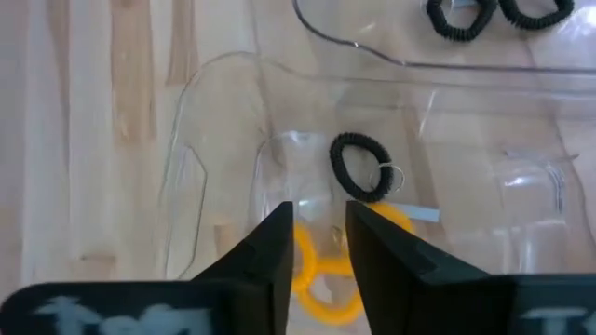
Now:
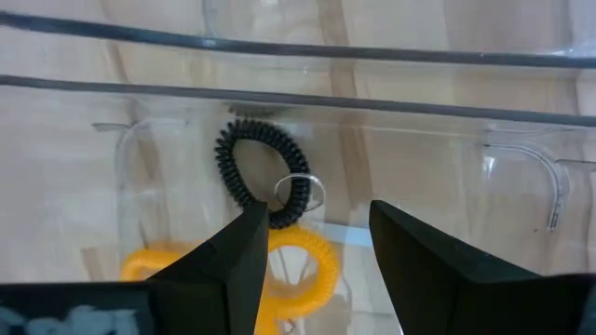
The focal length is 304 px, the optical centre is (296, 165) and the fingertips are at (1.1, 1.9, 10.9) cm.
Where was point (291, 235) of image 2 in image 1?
[381, 208]
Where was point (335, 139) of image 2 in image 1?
[409, 145]
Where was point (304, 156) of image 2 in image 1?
[389, 155]
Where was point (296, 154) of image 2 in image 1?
[384, 153]
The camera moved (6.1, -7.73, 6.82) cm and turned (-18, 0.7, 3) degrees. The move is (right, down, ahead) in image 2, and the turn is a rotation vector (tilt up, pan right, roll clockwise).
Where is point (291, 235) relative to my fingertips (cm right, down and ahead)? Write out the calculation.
Match in image 1: (381, 208)
Lens distortion: small
With the camera's turn undone = (381, 208) rotated by (18, -0.7, -3) degrees = (377, 107)
Parallax in y = 107 - 235 = -128 px
Pixels from centre = 107 - 165 = -58 px
Depth = (focal length · move down - pixels from centre · move ahead) / parallax = (304 · (-7.73) - (-58) · 6.82) / (-128) = (-2349.92 - (-395.56)) / (-128) = -1954.36 / (-128) = 15.3 cm
Right of the camera = (x - centre x) · depth / focal length = (291 - 296) · 15.3 / 304 = -0.3 cm
Down from the camera = (y - centre y) · depth / focal length = (235 - 165) · 15.3 / 304 = 3.5 cm
Offset = (right, down, depth) - fingertips = (-0.3, 3.5, 15.3) - (1.1, 1.9, 10.9) = (-1.4, 1.6, 4.4) cm
Between the fingers? no
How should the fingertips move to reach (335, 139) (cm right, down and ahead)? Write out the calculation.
Match in image 1: (409, 145)
Lens distortion: small
With the camera's turn undone = (409, 145) rotated by (18, -0.7, -3) degrees = (409, 38)
Parallax in y = 38 - 139 = -101 px
Pixels from centre = 38 - 165 = -127 px
Depth = (focal length · move down - pixels from centre · move ahead) / parallax = (304 · (-7.73) - (-127) · 6.82) / (-101) = (-2349.92 - (-866.14)) / (-101) = -1483.78 / (-101) = 14.7 cm
Right of the camera = (x - centre x) · depth / focal length = (335 - 296) · 14.7 / 304 = 1.9 cm
Down from the camera = (y - centre y) · depth / focal length = (139 - 165) · 14.7 / 304 = -1.3 cm
Offset = (right, down, depth) - fingertips = (1.9, -1.3, 14.7) - (1.1, 1.9, 10.9) = (0.8, -3.2, 3.8) cm
Between the fingers? no
